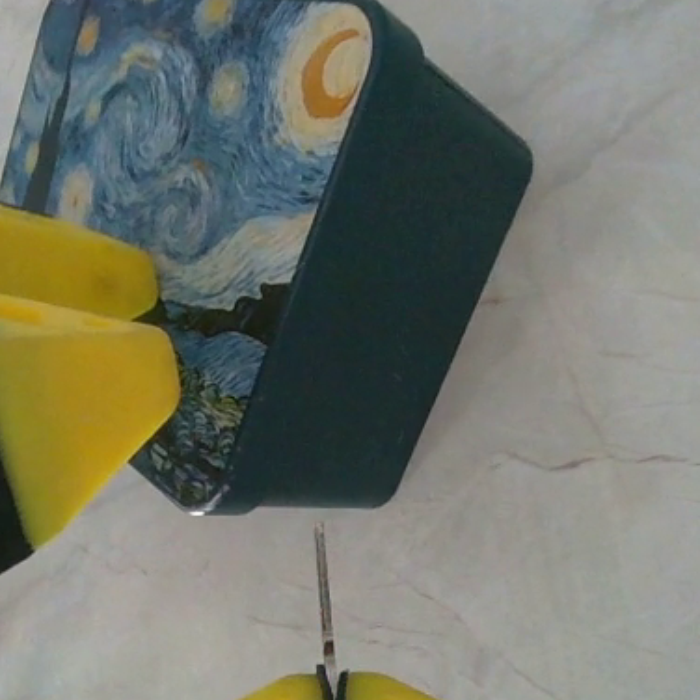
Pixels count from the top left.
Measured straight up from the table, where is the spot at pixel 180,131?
7.5 centimeters
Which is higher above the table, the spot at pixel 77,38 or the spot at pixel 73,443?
the spot at pixel 73,443
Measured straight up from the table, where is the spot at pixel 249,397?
7.5 centimeters
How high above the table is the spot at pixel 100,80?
7.5 centimeters
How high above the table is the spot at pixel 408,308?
3.3 centimeters
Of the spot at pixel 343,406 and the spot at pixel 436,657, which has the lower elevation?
the spot at pixel 436,657
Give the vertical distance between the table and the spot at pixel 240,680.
0.0 centimeters
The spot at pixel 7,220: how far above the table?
11.2 centimeters
